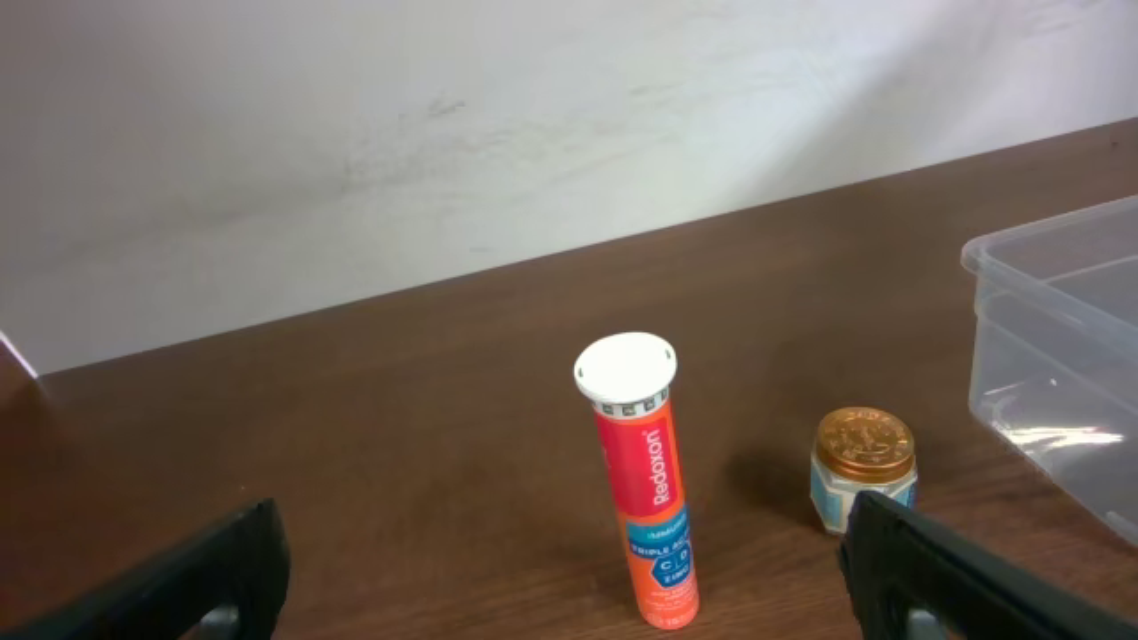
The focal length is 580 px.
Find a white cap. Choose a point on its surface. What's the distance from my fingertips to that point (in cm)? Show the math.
Where the fingertips would meet: at (566, 525), depth ~ 9.5 cm
White cap: at (626, 365), depth ~ 18.1 cm
Ahead = object depth - fingertip depth = 18.1 - 9.5 = 8.6 cm
Right of the fingertips ~ 1.8 cm
Down from the fingertips ~ -2.0 cm
Distance = sqrt(ahead**2 + right**2 + down**2) = sqrt(8.6**2 + 1.8**2 + (-2.0)**2) = 9.0 cm
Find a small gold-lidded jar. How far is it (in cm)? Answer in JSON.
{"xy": [863, 459], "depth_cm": 23.9}
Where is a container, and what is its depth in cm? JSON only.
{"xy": [1053, 393], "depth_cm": 25.3}
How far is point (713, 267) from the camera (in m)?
0.526
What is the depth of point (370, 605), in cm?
29.0
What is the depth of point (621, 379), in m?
0.177
